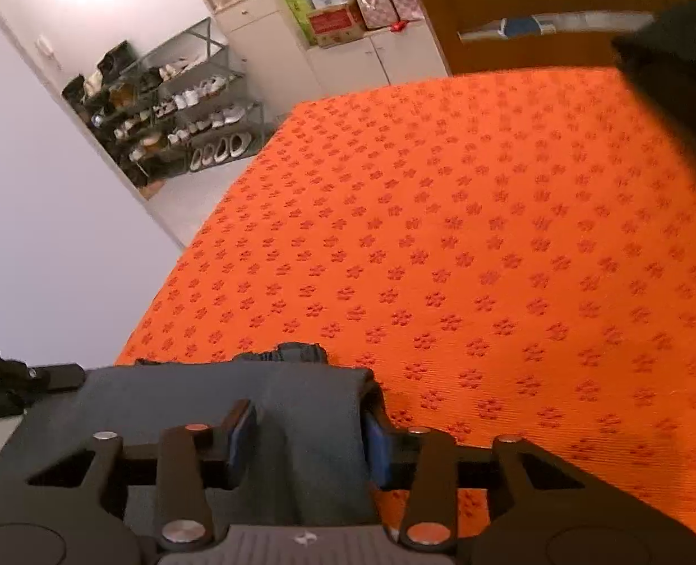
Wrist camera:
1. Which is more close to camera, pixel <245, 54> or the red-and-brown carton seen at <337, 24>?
Should be the red-and-brown carton seen at <337, 24>.
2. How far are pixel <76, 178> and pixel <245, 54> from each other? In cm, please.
About 143.5cm apart.
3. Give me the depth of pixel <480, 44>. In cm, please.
Close to 47.1cm.
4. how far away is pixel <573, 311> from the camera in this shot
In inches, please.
Close to 8.4in.
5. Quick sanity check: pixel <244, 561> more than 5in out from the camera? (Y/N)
N
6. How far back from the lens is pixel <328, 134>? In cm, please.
Its depth is about 44.8cm.
